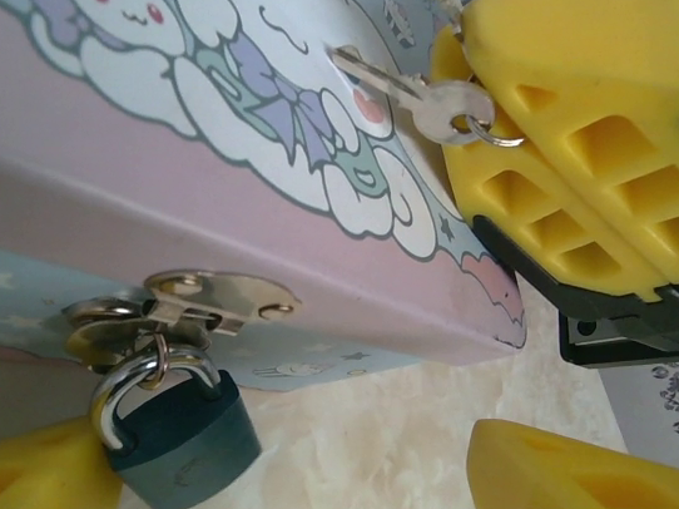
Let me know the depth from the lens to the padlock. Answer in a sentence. Looking through the camera, the padlock is about 7.9 cm away.
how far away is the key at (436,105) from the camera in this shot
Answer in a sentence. The distance between the lens and the key at (436,105) is 8.7 cm.
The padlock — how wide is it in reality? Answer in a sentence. Width-wise, the padlock comes in at 2.3 cm.
